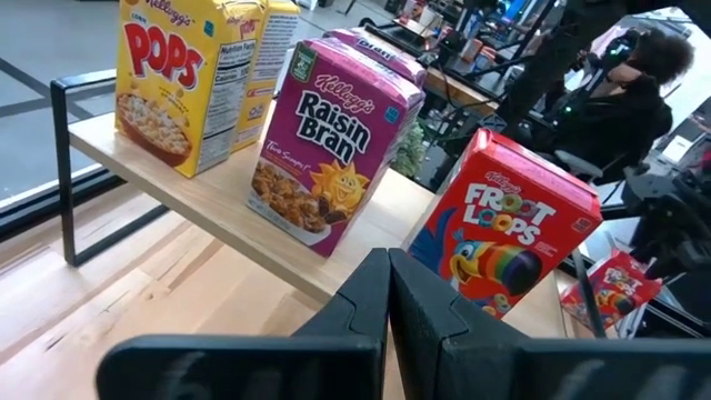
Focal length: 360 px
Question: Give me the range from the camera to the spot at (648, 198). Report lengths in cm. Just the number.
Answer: 45.6

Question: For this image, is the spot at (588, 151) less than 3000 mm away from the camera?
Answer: yes

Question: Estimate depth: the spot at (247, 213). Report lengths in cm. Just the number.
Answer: 25.5

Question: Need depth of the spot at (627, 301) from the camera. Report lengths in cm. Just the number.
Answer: 53.9

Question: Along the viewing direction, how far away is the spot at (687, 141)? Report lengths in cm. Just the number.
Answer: 459.6

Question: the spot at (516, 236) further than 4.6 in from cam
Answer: yes

